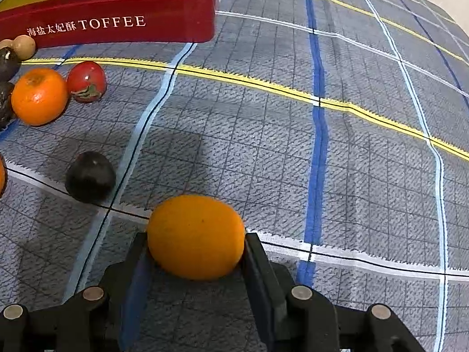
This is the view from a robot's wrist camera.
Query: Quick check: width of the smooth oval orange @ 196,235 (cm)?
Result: 3.8 centimeters wide.
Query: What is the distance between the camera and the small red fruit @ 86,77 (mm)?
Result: Looks like 161 millimeters.
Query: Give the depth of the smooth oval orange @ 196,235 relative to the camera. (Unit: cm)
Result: That's 10.2 centimeters.
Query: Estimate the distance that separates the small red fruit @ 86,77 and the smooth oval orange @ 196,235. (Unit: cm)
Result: About 12.5 centimeters apart.
